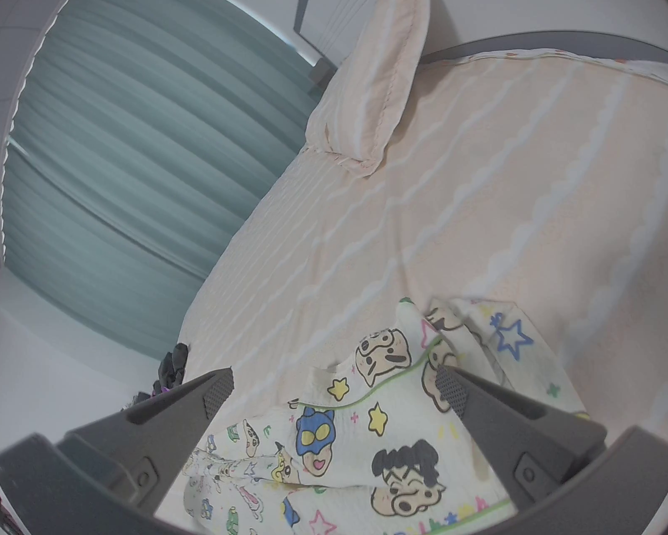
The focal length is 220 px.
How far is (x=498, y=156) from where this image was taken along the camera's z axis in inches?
6.85

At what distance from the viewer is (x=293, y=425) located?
17.0 centimetres

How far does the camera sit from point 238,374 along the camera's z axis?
355 millimetres

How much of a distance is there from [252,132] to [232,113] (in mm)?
183

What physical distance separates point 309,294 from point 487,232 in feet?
0.751

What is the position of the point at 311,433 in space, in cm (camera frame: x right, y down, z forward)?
(-1.8, 13.8, 15.3)

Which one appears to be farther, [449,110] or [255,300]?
[255,300]

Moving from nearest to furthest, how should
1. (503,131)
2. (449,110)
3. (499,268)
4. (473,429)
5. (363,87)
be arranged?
(473,429), (499,268), (503,131), (449,110), (363,87)

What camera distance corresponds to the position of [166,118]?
0.971m

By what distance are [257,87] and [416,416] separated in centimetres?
164.1

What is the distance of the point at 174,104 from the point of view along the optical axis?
94.0cm

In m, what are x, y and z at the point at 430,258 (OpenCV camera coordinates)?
(0.088, -0.008, 0.187)

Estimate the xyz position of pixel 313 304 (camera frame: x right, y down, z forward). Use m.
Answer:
(-0.027, 0.049, 0.284)

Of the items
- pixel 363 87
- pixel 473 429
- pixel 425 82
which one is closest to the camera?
pixel 473 429

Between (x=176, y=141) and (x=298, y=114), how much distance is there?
82.6 cm

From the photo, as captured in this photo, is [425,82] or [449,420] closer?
[449,420]

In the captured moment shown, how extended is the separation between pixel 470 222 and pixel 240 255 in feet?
2.734

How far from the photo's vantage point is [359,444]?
4.91 inches

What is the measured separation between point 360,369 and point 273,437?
0.494ft

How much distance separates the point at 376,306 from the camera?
8.13 inches

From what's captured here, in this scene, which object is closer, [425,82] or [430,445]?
[430,445]

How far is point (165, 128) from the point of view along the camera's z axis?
39.40 inches

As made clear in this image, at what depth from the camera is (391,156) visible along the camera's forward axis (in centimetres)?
32.7
